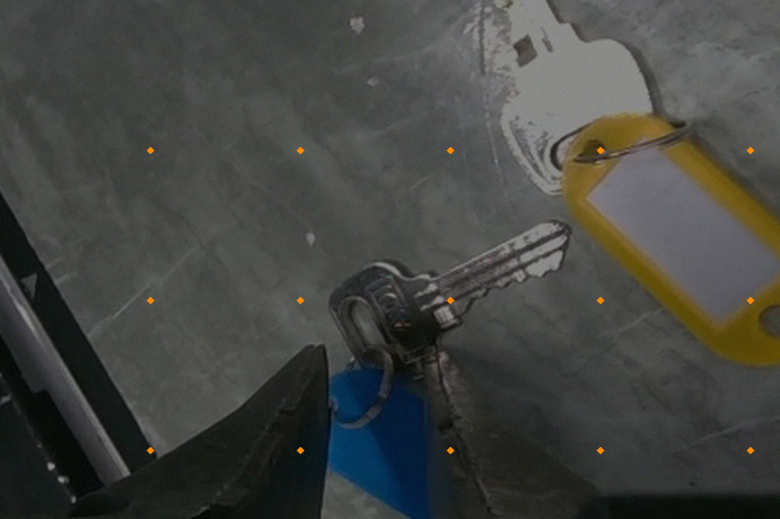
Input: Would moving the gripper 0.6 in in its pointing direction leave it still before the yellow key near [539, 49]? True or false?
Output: True.
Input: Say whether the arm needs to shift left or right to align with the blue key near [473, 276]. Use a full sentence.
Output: From the hand's current position, the blue key near [473, 276] is to the right.
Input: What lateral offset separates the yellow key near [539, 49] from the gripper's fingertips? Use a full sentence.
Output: The left/right displacement of the yellow key near [539, 49] relative to the tool tip is 1.1 in right.
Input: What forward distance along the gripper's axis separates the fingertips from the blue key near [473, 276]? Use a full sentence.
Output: Projected onto the approach axis, the distance from the fingertips to the blue key near [473, 276] comes to 0.4 in.
